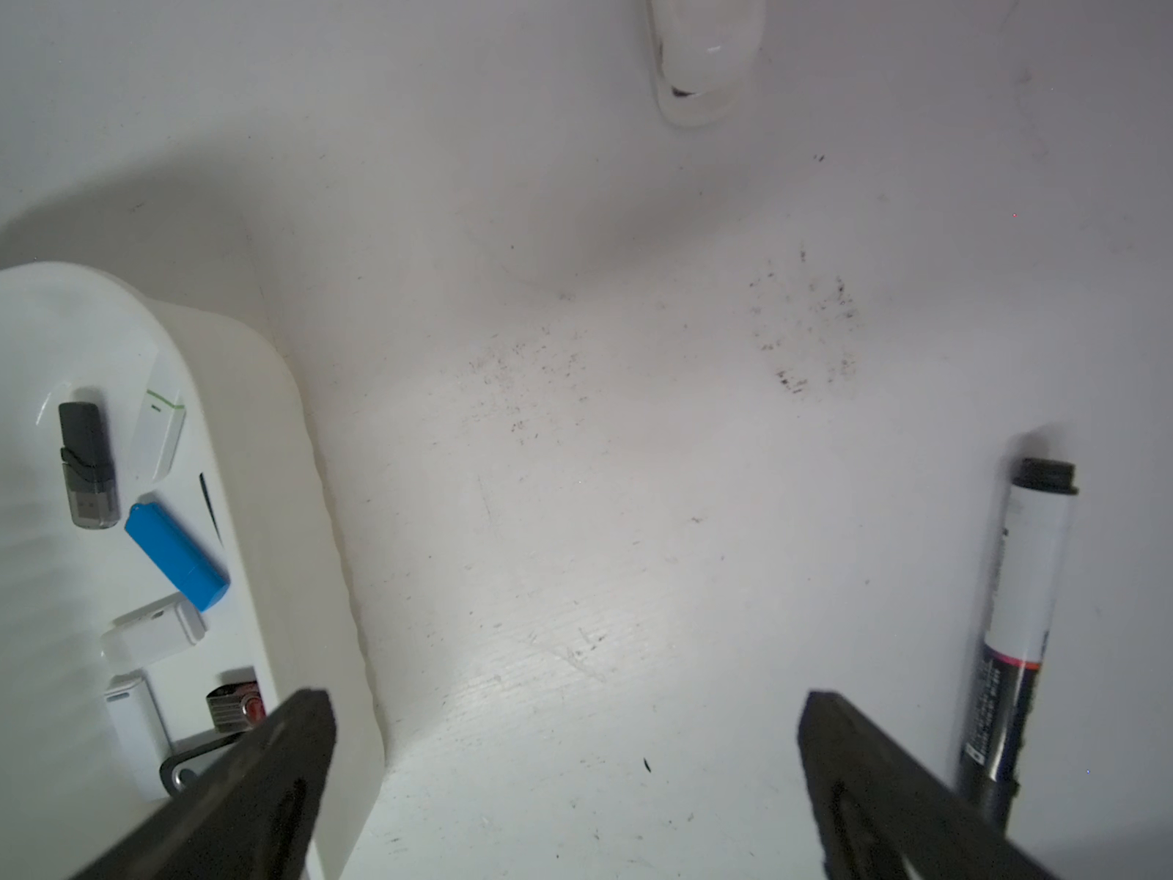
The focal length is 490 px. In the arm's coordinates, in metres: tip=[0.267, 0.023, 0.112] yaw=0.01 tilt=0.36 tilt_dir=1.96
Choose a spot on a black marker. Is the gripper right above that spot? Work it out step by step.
Black marker: at (1042, 487)
Going straight down, the gripper lands at: (590, 536)
Gap right in the picture ≈ 0.150 m
Gap up in the picture ≈ 0.028 m
Picture right, in the arm's axes = (cos(yaw), sin(yaw)) = (cos(0.01), sin(0.01)) = (1.000, 0.010)
Picture up, in the arm's axes = (-sin(yaw), cos(yaw)) = (-0.010, 1.000)
Move = gap right × picture right + gap up × picture up = 0.150 × (1.000, 0.010) + 0.028 × (-0.010, 1.000) = (0.150, 0.030) m
Goal = tip + move = (0.267, 0.023) + (0.150, 0.030) = (0.417, 0.053) m
Length of the move = √(0.150² + 0.030²) = 0.153 m
Lined up (within 0.02 m)? 0.153 ≥ 0.02, so no
